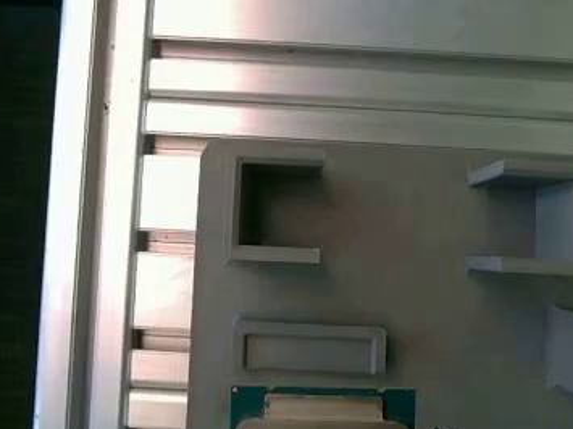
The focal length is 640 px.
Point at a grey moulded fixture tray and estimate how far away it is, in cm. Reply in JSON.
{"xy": [539, 218], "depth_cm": 25.1}
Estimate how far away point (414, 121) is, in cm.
26.4
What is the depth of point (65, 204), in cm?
26.1
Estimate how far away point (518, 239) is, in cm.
25.4
